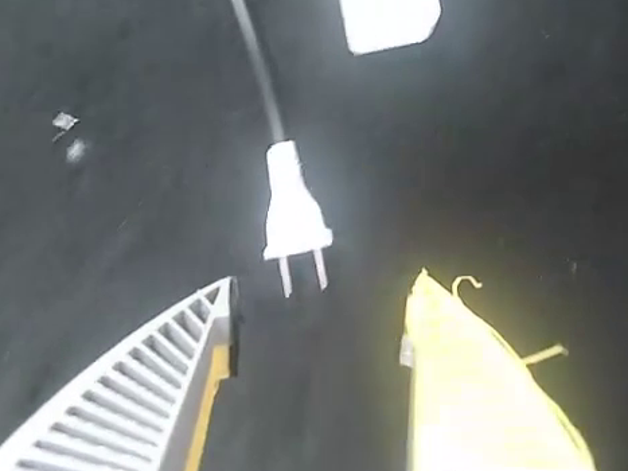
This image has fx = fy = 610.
Seen from the camera, the spot at (x=241, y=119) lies at a depth of 220 mm.
From where the picture was taken, the plug at pixel (x=295, y=218) is about 210 mm away.
Of the spot at (x=506, y=384) and the spot at (x=492, y=136), the one with the larger depth is the spot at (x=492, y=136).
Seen from the camera, the spot at (x=96, y=221) lies at a depth of 225 mm.
Going straight from the plug at pixel (x=295, y=218) to the spot at (x=492, y=136) covers 75 mm.
From the viewpoint of this photo, the spot at (x=242, y=372) is 226 mm away.
From the spot at (x=242, y=372) to the spot at (x=320, y=168) it is 79 mm.
